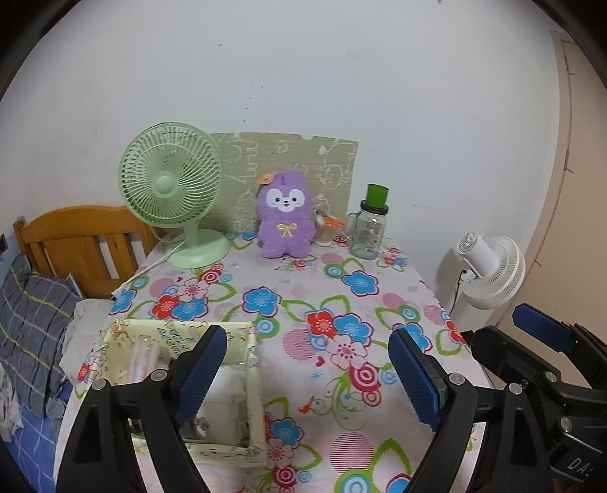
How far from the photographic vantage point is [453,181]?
640mm

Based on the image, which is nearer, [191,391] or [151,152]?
[191,391]

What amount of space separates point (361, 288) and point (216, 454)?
421 millimetres

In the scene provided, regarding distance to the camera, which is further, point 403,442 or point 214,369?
point 403,442

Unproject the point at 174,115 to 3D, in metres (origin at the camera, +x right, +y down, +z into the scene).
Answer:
(-0.342, -0.389, 0.445)

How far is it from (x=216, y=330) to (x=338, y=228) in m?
0.614

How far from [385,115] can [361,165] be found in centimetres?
16.7

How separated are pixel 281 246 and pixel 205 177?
0.786ft

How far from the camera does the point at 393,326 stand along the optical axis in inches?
15.80

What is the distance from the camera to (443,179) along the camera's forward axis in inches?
24.99

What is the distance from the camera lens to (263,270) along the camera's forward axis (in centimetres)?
51.0

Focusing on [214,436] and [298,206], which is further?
[298,206]

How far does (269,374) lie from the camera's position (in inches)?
11.95

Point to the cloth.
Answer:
[303,295]

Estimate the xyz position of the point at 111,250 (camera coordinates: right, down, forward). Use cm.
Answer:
(-65.9, -4.8, 58.9)

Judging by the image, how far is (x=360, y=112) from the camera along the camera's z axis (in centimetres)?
51.0

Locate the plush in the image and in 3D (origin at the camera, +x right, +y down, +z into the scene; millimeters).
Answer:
(285,216), at (-47, -112, 530)

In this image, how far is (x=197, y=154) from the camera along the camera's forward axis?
1.119ft

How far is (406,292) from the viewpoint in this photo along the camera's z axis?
1.609 ft
